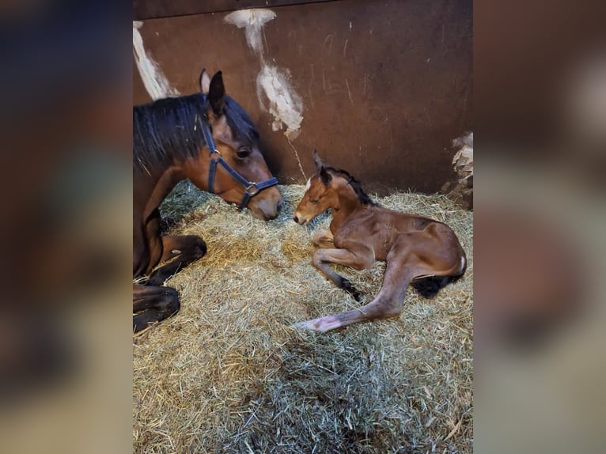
1. What distance is the foal lying in straw from the camera at?
2.08 m
2. What's the range from the camera to the adult brown horse at (183, 160)?
2.10 m
